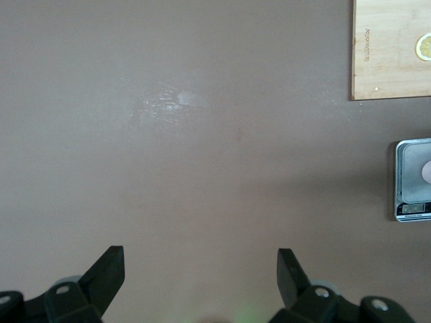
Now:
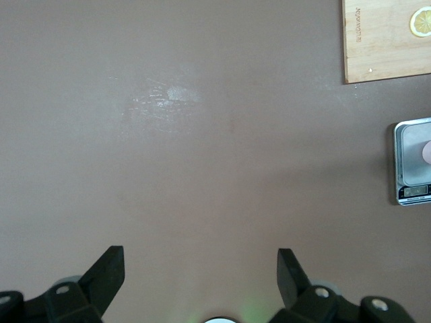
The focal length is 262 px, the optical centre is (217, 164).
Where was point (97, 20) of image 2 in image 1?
[113, 21]
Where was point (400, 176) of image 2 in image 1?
[399, 193]
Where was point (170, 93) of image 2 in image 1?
[181, 97]
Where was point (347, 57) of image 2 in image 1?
[355, 75]
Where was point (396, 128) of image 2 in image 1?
[398, 146]
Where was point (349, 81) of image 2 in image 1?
[356, 97]
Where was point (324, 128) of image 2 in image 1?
[328, 141]
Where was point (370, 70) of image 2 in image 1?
[375, 88]
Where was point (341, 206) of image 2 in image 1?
[340, 219]
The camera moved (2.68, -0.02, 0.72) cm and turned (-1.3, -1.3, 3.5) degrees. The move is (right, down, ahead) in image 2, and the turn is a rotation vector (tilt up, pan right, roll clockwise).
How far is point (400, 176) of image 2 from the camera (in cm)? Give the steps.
Match in image 1: (399, 193)
Lens distortion: small
Corrected for the turn = (399, 193) rotated by (1.3, 1.3, -3.5) degrees = (409, 176)
Disparity in x = 409 − 400 = 9 px, too small to triangulate
Estimated depth ≈ 60.5 cm
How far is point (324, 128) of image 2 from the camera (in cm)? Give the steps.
Match in image 1: (328, 141)
Lens distortion: small
Corrected for the turn = (328, 141) rotated by (1.3, 1.3, -3.5) degrees = (334, 128)
Disparity in x = 334 − 324 = 10 px
Pixels from centre = 334 − 217 = 117 px
Depth = (focal length × move right − pixels from centre × move ahead) / disparity = (262 × 2.68 − 117 × 0.72) / 10 = (702.16 − 84.24) / 10 = 617.92 / 10 = 61.8 cm
